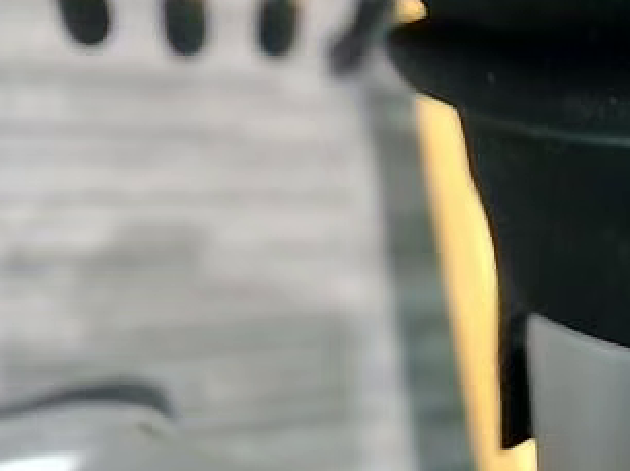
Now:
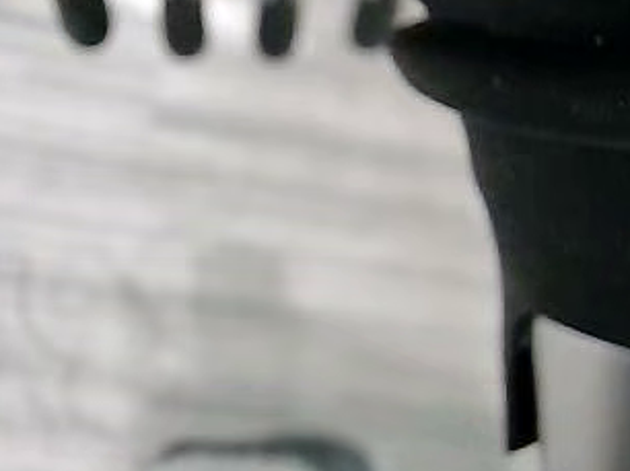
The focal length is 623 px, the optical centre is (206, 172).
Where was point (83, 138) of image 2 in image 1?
out of view
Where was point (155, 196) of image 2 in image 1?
out of view
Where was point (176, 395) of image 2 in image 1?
out of view
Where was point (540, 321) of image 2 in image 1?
on the gripper
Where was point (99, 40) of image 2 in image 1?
on the gripper
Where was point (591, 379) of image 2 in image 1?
on the gripper
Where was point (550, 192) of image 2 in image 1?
on the gripper
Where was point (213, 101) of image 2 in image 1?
out of view
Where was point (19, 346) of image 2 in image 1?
out of view
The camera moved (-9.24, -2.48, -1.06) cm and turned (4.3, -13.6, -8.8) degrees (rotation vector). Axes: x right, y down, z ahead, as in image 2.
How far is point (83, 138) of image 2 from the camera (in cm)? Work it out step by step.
In image 1: out of view, so can't triangulate
Depth by eye ≈ 61.6 cm
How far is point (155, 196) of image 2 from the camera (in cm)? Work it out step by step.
In image 1: out of view, so can't triangulate
Depth by eye ≈ 60.7 cm
